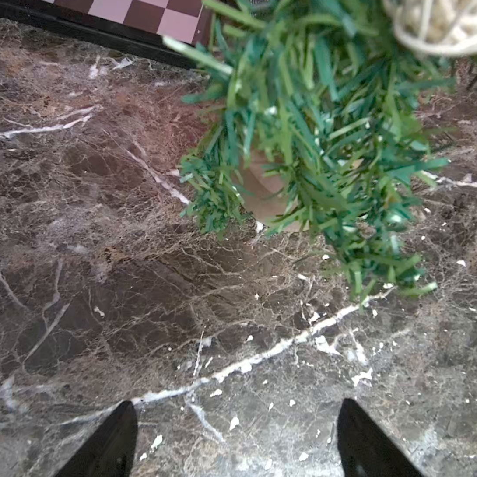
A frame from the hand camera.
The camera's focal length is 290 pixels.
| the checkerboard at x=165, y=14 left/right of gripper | left |
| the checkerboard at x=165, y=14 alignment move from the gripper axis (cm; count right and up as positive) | [-6.6, 14.8] |
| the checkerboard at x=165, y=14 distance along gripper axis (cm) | 28.2 |
